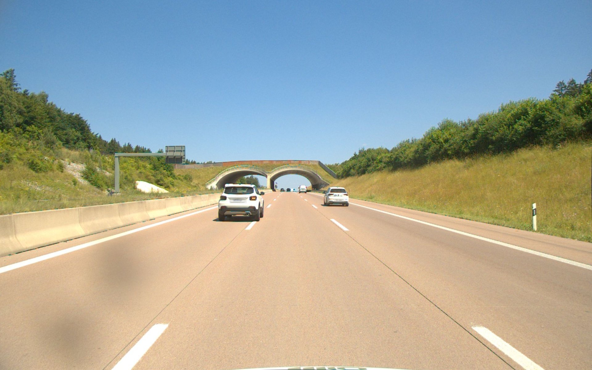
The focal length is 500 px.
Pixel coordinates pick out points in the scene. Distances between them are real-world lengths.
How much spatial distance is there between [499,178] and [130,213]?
2654cm

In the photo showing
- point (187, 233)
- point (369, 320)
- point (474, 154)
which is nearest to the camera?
point (369, 320)

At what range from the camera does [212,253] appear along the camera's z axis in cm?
1125

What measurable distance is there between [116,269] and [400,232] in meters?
10.3

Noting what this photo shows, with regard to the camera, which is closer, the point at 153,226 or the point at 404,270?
the point at 404,270

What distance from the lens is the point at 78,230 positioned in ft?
47.2

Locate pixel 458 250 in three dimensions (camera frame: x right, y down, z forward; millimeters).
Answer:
(3860, 1584, 12143)

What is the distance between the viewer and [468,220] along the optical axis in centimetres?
2285

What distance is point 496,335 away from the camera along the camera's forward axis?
17.0 feet

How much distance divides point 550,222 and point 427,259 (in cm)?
1322

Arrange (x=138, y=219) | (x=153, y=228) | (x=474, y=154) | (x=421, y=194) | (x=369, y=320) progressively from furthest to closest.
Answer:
(x=474, y=154)
(x=421, y=194)
(x=138, y=219)
(x=153, y=228)
(x=369, y=320)

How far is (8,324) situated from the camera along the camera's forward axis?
5.49 metres

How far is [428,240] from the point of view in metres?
14.3

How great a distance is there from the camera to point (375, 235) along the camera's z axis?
1561 cm

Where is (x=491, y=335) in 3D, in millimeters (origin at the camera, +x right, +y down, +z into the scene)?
(1990, 1525, 5189)

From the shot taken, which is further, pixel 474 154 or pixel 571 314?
pixel 474 154

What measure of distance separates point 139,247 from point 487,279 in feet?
26.6

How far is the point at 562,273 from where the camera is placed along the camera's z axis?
899 cm

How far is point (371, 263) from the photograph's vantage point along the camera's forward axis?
33.1 feet

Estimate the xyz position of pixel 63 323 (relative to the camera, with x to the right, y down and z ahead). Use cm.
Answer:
(-262, 149, 549)

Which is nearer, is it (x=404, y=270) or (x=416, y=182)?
(x=404, y=270)

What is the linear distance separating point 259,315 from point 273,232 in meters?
10.5

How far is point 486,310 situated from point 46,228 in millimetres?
10874
